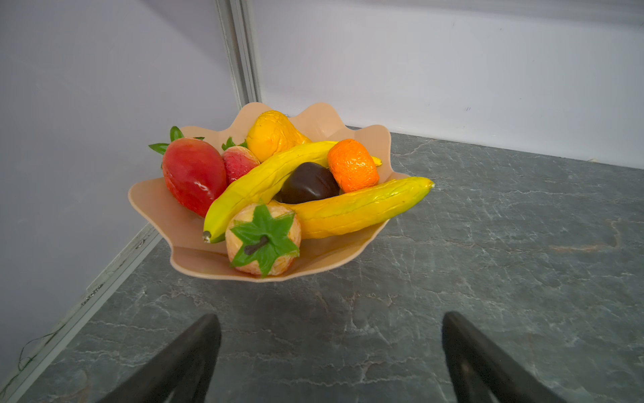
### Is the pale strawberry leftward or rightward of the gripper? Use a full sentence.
From the hand's current position, the pale strawberry is to the left.

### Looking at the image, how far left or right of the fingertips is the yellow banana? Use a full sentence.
The sideways correction needed to align the end effector with the yellow banana is 0.027m to the right.

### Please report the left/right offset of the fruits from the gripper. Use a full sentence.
In the left-right direction, the fruits is displaced from the claw by 0.045m to the left.

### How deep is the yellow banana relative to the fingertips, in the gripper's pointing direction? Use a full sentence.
The gripper's remaining advance to be level with the yellow banana is 0.089m.

